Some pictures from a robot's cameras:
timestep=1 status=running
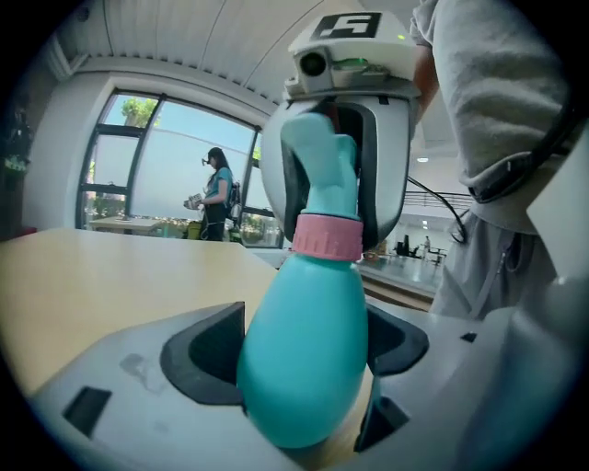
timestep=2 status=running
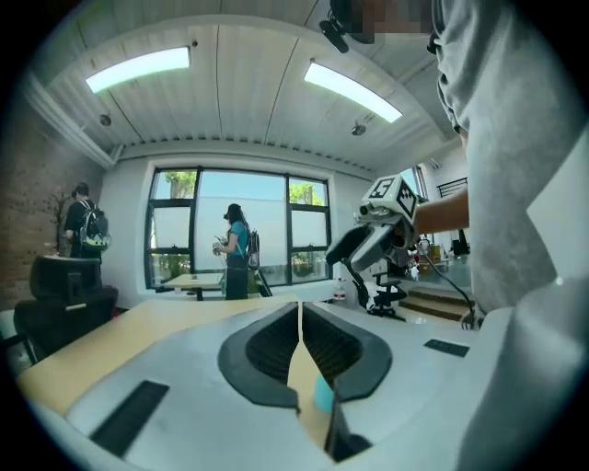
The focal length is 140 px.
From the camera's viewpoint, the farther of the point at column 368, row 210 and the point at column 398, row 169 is the point at column 398, row 169.
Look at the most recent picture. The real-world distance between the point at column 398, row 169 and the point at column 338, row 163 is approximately 136 cm.
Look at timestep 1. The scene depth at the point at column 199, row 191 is 181 cm.
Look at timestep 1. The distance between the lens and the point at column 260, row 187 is 242 cm.
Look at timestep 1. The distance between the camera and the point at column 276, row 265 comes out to 253 cm.
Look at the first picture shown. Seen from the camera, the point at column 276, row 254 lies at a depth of 251 cm.
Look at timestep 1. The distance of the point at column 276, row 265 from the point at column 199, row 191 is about 180 cm.
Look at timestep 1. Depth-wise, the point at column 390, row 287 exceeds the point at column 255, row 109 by 43 cm.
